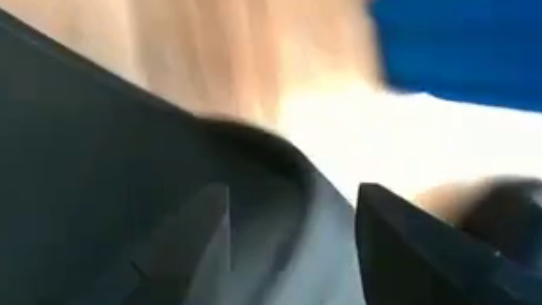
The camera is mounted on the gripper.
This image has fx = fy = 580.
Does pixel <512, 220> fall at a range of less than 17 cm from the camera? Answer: no
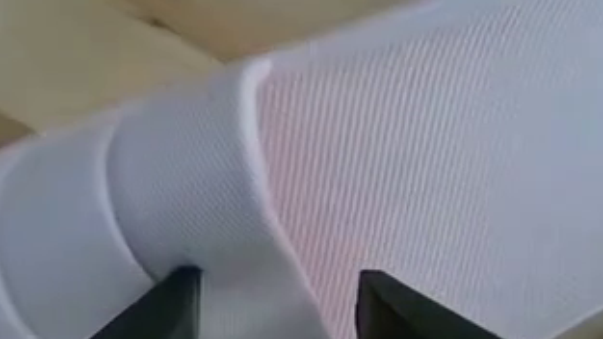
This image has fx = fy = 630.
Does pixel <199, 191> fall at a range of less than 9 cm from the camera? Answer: no
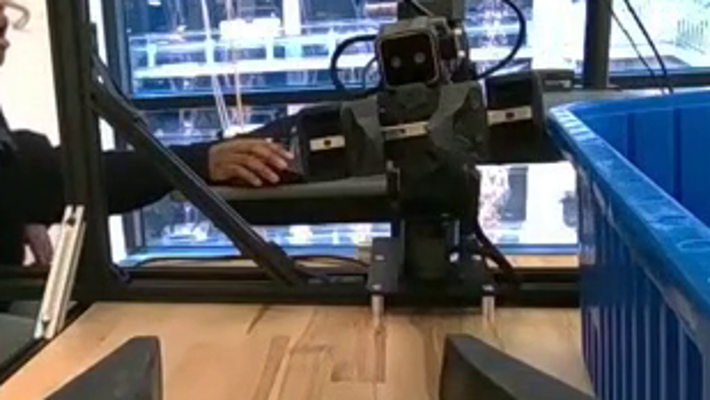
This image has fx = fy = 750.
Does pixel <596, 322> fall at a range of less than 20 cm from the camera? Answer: no
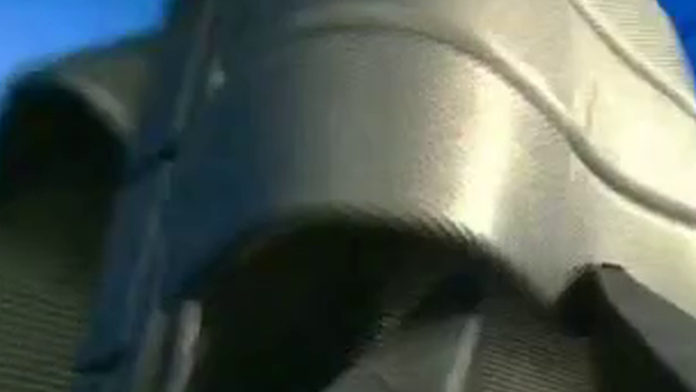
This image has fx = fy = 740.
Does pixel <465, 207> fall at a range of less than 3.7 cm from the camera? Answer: no
